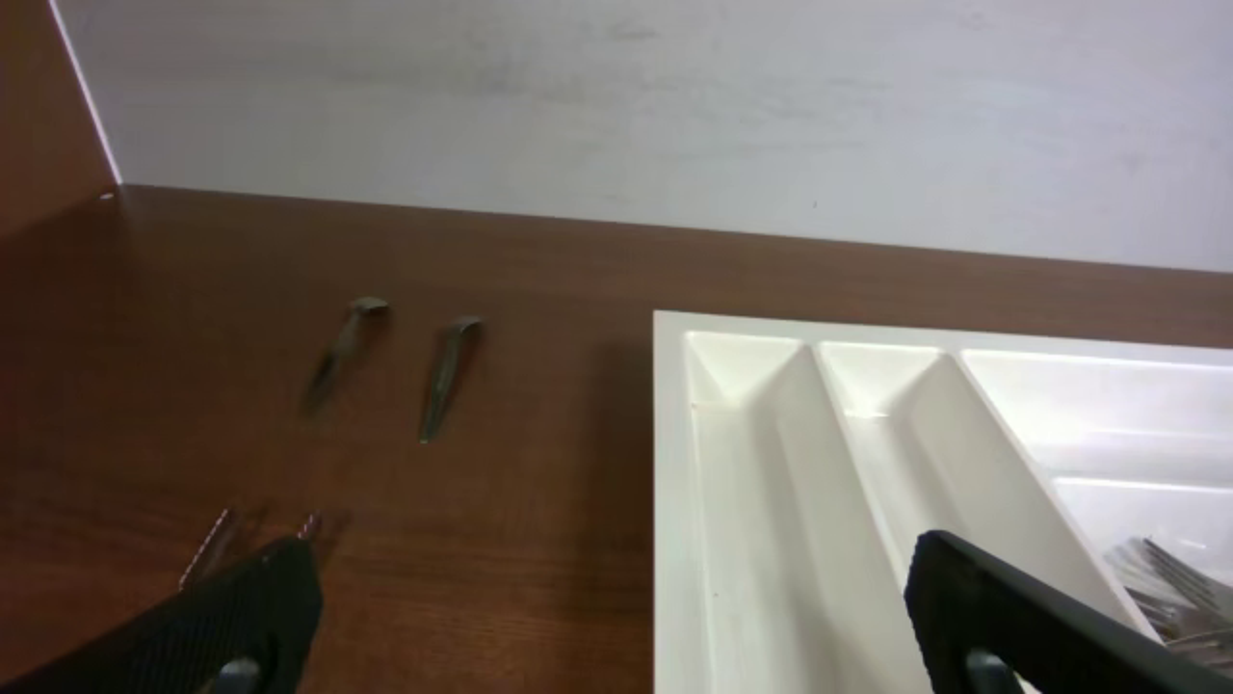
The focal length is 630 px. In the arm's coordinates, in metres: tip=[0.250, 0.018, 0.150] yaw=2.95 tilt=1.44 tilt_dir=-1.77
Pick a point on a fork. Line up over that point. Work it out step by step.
Fork: pixel (1205, 590)
Spot straight below the gripper: below the picture
Error right in the picture ≈ 0.278 m
Error up in the picture ≈ 0.115 m
Picture right, in the arm's axes = (cos(yaw), sin(yaw)) = (cos(2.95), sin(2.95)) = (-0.982, 0.190)
Picture up, in the arm's axes = (-sin(yaw), cos(yaw)) = (-0.190, -0.982)
Move = error right × picture right + error up × picture up = 0.278 × (-0.982, 0.190) + 0.115 × (-0.190, -0.982) = (-0.295, -0.060) m
New position = tip + move = (0.250, 0.018) + (-0.295, -0.060) = (-0.045, -0.042) m
Distance to move = √((-0.295)² + (-0.060)²) = 0.301 m
Already lined up (within 0.02 m)? 0.301 ≥ 0.02, so no
